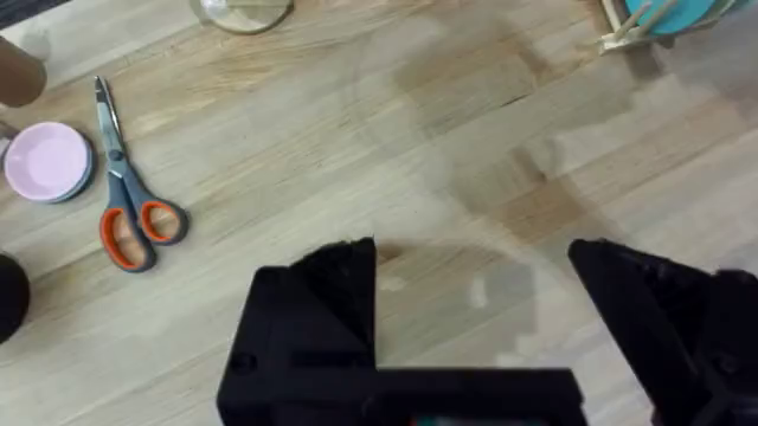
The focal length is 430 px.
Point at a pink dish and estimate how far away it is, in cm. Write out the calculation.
Position in the image: (49, 162)
Opposite edges: (50, 122), (50, 202)
Size in the image = 202 − 122 = 80 px
Actual size ≈ 8.2 cm
Depth = focal length × actual size ÷ size in the image = 430 × 8.2 ÷ 80 = 44.1 cm
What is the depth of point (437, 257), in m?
0.420
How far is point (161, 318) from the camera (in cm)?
41.2
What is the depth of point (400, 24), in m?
0.462
